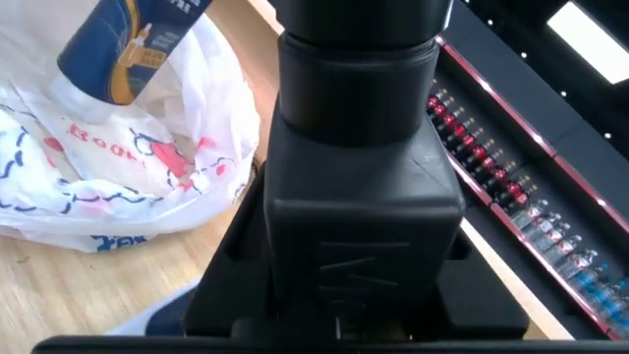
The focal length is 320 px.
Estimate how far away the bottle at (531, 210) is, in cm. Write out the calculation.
Actual span ≈ 19.0 cm
Edges: (515, 224), (545, 200)
Span in the image = √((545 - 515)² + (224 - 200)²) = 38 px
Depth = focal length · actual span / span in the image = 320 · 19.0 / 38 = 160.0 cm
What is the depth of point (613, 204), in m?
1.52
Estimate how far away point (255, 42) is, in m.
0.51
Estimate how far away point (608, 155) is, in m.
1.55
